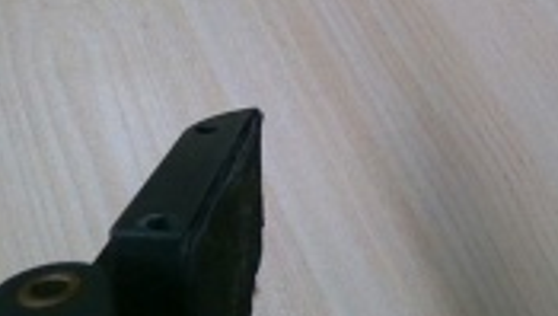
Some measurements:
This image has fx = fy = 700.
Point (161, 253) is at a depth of 7 centimetres.
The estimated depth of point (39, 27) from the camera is 20 centimetres.
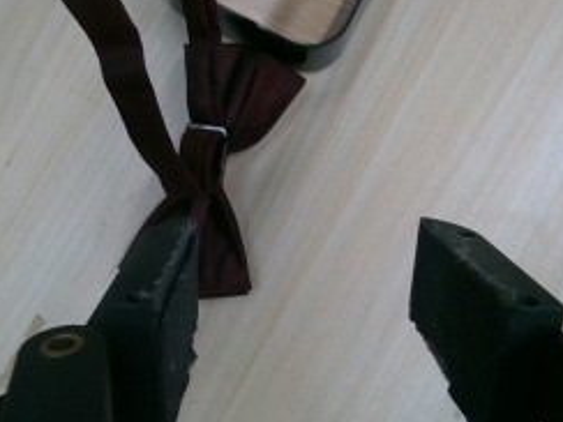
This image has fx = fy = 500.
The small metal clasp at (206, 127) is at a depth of 24 centimetres.
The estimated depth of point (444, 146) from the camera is 24 centimetres.
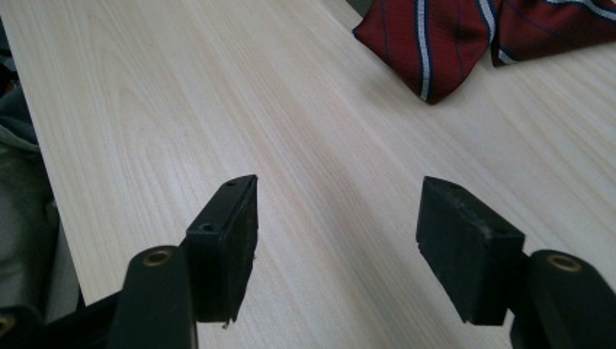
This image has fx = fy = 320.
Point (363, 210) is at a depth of 17 centimetres.
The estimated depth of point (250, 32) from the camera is 21 centimetres.
